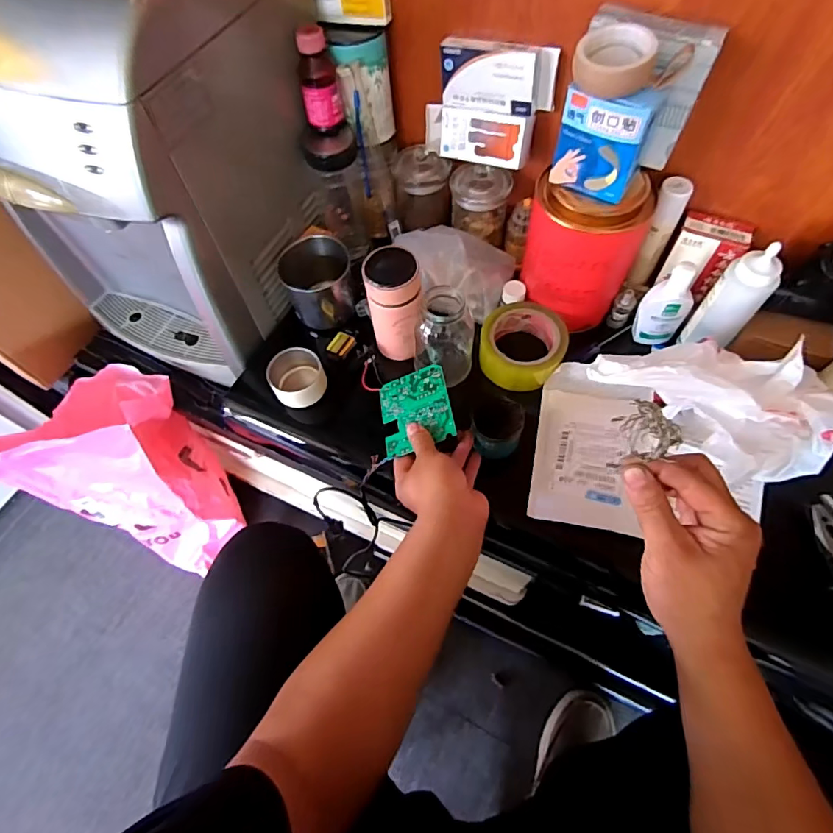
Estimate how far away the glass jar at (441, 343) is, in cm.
57.6
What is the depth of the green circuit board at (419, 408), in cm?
54.9
